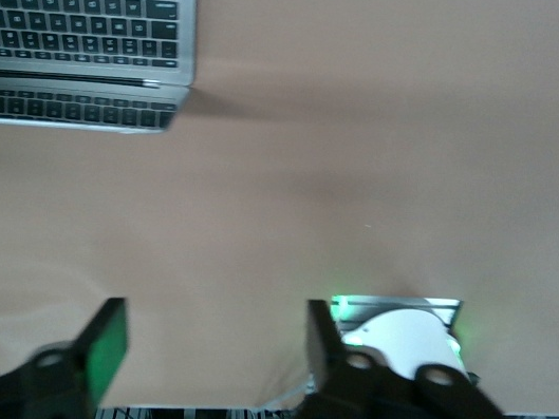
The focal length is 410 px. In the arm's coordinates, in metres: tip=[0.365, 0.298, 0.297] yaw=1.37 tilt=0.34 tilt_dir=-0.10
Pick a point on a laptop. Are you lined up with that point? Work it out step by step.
Laptop: pixel (50, 18)
Going straight down, the gripper lands at: (222, 98)
Offset right in the picture ~ -0.159 m
Offset up in the picture ~ 0.086 m
Picture right, in the arm's axes = (cos(yaw), sin(yaw)) = (cos(1.37), sin(1.37)) = (0.199, 0.980)
Picture up, in the arm's axes = (-sin(yaw), cos(yaw)) = (-0.980, 0.199)
Move = offset right * picture right + offset up * picture up = -0.159 * (0.199, 0.980) + 0.086 * (-0.980, 0.199) = (-0.116, -0.139) m
Target = tip + move = (0.365, 0.298) + (-0.116, -0.139) = (0.249, 0.159) m
Distance to move = sqrt((-0.116)**2 + (-0.139)**2) = 0.181 m
Lined up (within 0.02 m)? 0.181 >= 0.02, so no
